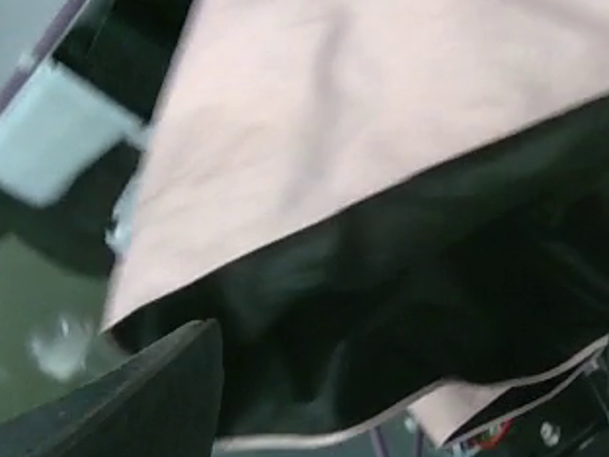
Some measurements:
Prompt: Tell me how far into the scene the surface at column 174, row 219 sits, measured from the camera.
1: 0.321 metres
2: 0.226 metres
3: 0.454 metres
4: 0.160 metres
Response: 4: 0.160 metres

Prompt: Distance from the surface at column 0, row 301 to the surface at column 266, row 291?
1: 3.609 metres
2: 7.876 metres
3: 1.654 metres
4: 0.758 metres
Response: 4: 0.758 metres

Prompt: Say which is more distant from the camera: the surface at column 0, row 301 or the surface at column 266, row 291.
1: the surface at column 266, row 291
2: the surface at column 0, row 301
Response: 2: the surface at column 0, row 301

